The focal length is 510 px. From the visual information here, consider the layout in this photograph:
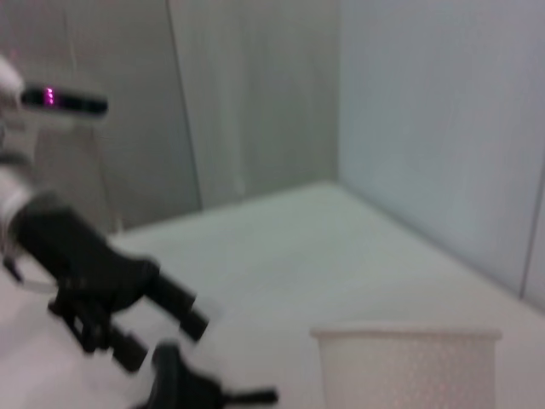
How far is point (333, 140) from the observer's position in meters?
1.096

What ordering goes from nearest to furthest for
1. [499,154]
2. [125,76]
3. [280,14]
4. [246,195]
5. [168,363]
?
[168,363], [499,154], [280,14], [246,195], [125,76]

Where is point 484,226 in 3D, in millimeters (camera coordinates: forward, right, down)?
(598, 237, 23)

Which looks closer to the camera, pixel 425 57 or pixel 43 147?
pixel 425 57

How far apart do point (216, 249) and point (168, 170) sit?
58.50 inches

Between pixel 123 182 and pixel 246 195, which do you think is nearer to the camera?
pixel 246 195

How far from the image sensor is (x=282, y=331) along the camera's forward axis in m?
0.540

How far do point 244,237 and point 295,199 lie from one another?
130mm

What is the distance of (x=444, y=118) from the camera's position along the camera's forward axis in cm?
61.7

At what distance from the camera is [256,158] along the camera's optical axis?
4.966 ft

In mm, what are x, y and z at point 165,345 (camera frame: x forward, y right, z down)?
(481, -104, 129)

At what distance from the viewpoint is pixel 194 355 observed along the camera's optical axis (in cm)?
51.5

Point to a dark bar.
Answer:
(65, 99)

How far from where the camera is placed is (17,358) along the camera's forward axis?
533 mm

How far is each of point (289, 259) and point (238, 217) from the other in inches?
5.58

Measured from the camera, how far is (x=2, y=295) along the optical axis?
63.7cm

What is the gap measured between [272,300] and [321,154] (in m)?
0.620

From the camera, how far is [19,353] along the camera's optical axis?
539mm
